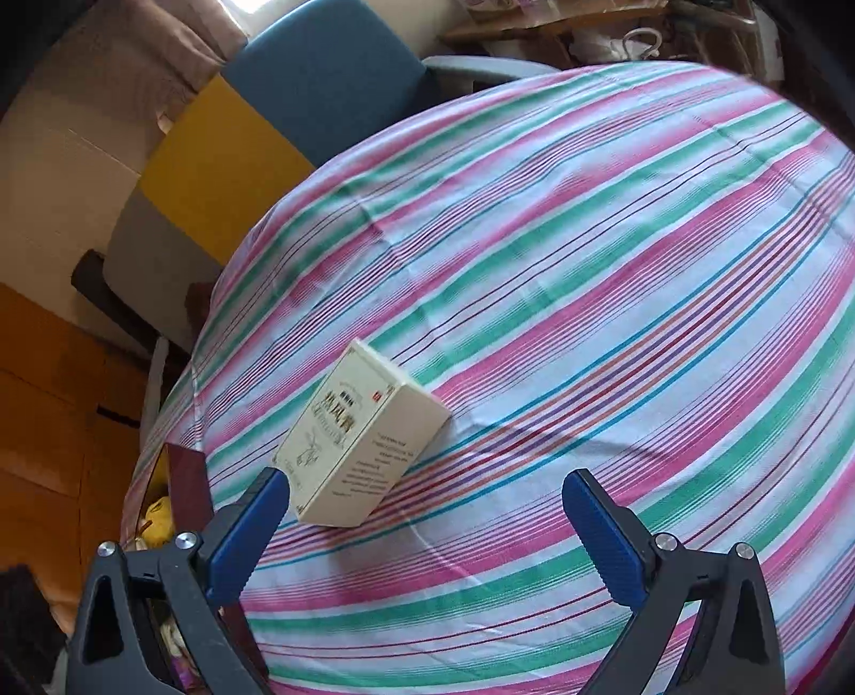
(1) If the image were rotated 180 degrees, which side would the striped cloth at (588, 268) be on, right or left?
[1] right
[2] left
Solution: 2
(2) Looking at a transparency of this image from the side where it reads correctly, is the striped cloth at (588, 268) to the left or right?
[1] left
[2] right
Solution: 2
